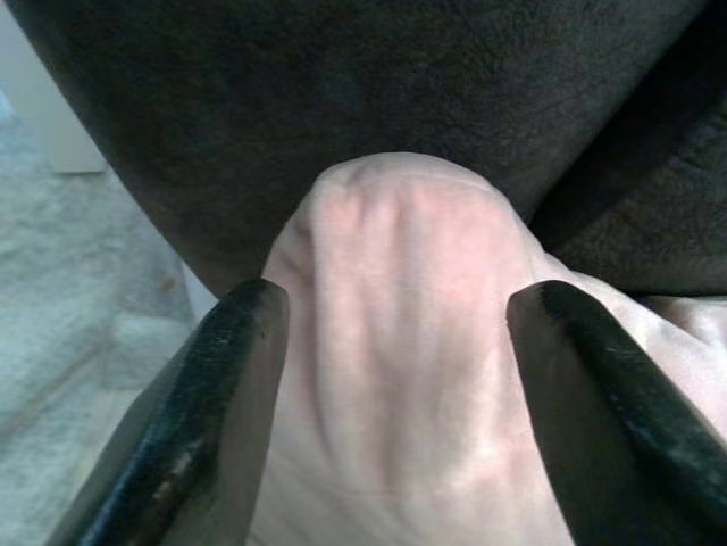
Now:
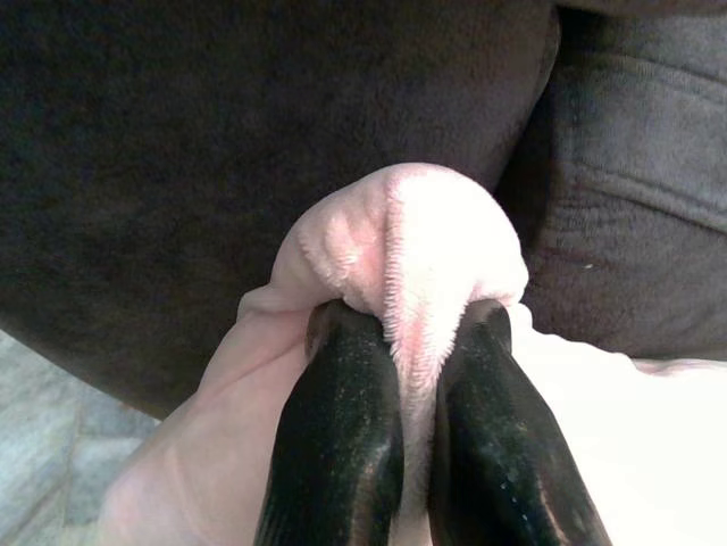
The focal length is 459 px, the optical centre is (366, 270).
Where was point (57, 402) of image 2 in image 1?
[99, 273]
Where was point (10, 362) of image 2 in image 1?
[56, 228]
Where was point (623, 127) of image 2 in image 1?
out of view
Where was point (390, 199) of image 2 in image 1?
moved
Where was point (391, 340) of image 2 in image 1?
moved
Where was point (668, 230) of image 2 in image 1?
out of view
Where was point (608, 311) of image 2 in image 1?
out of view
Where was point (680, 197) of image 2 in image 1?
out of view
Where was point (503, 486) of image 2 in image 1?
on the gripper
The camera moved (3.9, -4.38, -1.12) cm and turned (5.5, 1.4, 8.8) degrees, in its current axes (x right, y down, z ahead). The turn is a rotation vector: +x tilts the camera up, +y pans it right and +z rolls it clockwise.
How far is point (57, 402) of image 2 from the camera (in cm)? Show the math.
In image 1: (99, 273)
Lens distortion: small
Without the rotation = (99, 273) rotated by (-5.5, -1.4, -8.8) degrees = (88, 360)
Disparity in y = 360 − 402 = -42 px
Pixels from centre = 360 − 270 = 90 px
Depth = (focal length × move down − pixels from centre × move ahead) / disparity = (459 × (-4.38) − 90 × (-1.12)) / (-42) = (-2010.42 − (-100.8)) / (-42) = -1909.62 / (-42) = 45.5 cm
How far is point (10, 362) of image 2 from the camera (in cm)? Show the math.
In image 1: (56, 228)
Lens distortion: small
Without the rotation = (56, 228) rotated by (-5.5, -1.4, -8.8) degrees = (40, 321)
Disparity in y = 321 − 362 = -41 px
Pixels from centre = 321 − 270 = 51 px
Depth = (focal length × move down − pixels from centre × move ahead) / disparity = (459 × (-4.38) − 51 × (-1.12)) / (-41) = (-2010.42 − (-57.12)) / (-41) = -1953.3 / (-41) = 47.6 cm
